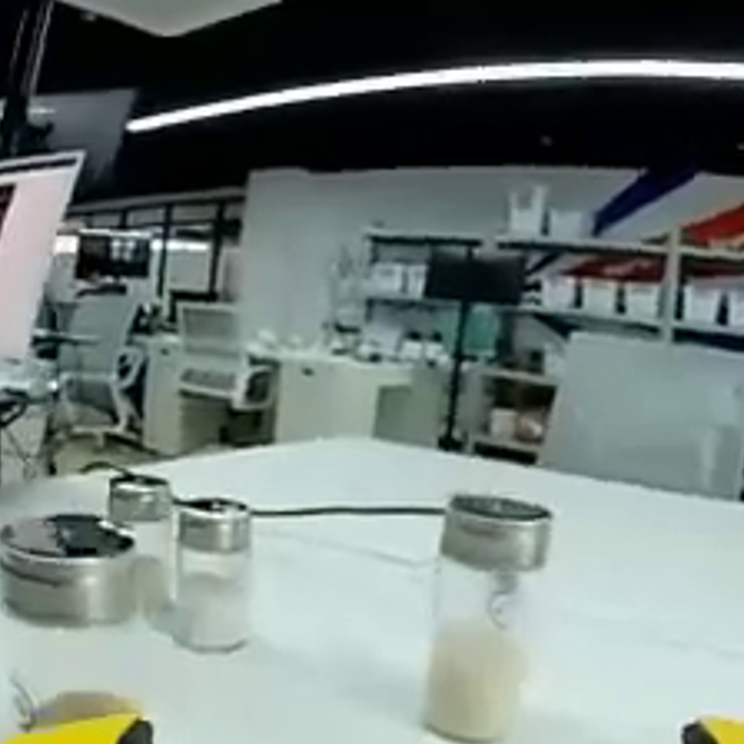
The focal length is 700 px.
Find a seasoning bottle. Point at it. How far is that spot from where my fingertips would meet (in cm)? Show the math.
Where the fingertips would meet: at (480, 699), depth ≈ 12.8 cm
Seasoning bottle: at (499, 539), depth ≈ 32.7 cm
Ahead = object depth − fingertip depth = 32.7 − 12.8 = 19.9 cm
Right of the fingertips ≈ 2.6 cm
Down from the fingertips ≈ 0.4 cm
Distance = √(ahead² + right² + down²) = √(19.9² + 2.6² + 0.4²) = 20.1 cm
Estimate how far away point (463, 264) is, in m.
4.065
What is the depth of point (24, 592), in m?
0.205
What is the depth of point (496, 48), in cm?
375.3
